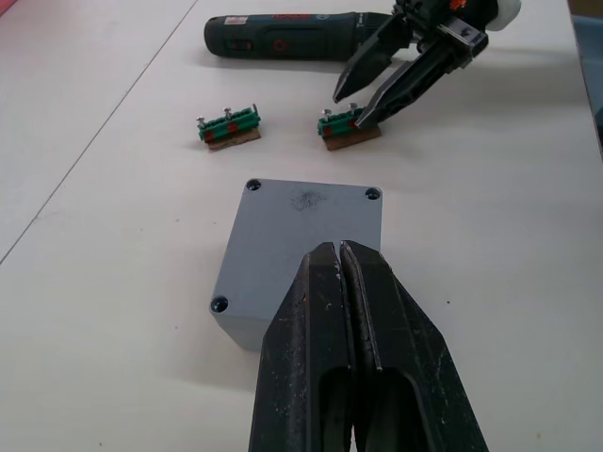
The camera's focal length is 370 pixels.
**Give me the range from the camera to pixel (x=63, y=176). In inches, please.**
It's 11.1 in away.

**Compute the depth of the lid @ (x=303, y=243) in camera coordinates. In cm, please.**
Depth: 17.0 cm.

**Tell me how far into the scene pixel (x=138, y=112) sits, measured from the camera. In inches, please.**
Roughly 12.4 in.

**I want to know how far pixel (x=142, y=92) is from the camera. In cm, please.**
The depth is 32.9 cm.

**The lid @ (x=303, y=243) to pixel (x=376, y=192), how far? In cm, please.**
roughly 4.5 cm

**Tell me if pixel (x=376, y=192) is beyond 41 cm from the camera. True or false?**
false

